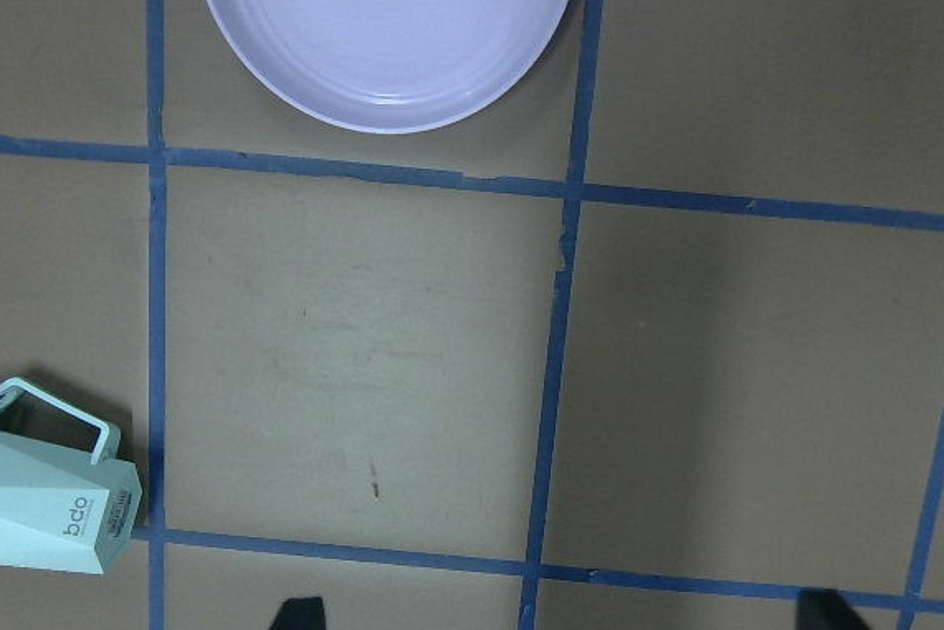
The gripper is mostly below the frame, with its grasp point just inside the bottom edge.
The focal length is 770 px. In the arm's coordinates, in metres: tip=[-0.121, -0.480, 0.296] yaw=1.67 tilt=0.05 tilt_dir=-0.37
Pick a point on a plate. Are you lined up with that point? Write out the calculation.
Plate: at (381, 33)
Where the gripper would land: (532, 352)
Gap right in the image ≈ -0.080 m
Gap up in the image ≈ 0.182 m
Image right, in the arm's axes = (cos(yaw), sin(yaw)) = (cos(1.67), sin(1.67)) = (-0.099, 0.995)
Image up, in the arm's axes = (-sin(yaw), cos(yaw)) = (-0.995, -0.099)
Move = gap right × image right + gap up × image up = -0.080 × (-0.099, 0.995) + 0.182 × (-0.995, -0.099) = (-0.173, -0.098) m
Goal = tip + move = (-0.121, -0.480) + (-0.173, -0.098) = (-0.294, -0.578) m
Length of the move = √((-0.173)² + (-0.098)²) = 0.199 m
Lined up (within 0.02 m)? 0.199 ≥ 0.02, so no
